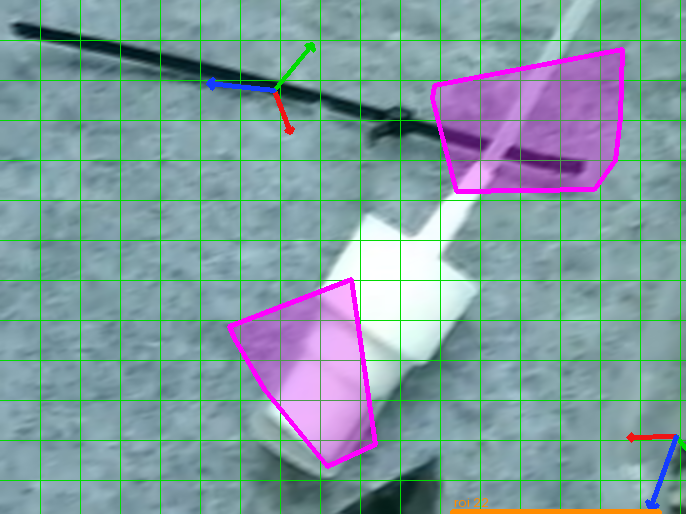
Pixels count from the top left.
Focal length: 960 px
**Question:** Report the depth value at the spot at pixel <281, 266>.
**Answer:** Around 18.0 centimetres.

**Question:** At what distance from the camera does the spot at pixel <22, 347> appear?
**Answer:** Around 18.8 centimetres.

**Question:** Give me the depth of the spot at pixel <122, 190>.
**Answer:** Around 19.1 centimetres.

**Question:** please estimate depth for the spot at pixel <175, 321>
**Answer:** Around 18.2 centimetres.

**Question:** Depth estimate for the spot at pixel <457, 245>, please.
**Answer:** Around 17.4 centimetres.

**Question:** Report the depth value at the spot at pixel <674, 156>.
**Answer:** Around 16.9 centimetres.

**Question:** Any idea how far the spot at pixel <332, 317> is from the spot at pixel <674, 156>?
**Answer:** Around 6.8 centimetres.

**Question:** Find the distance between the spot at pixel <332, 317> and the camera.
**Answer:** Around 15.8 centimetres.

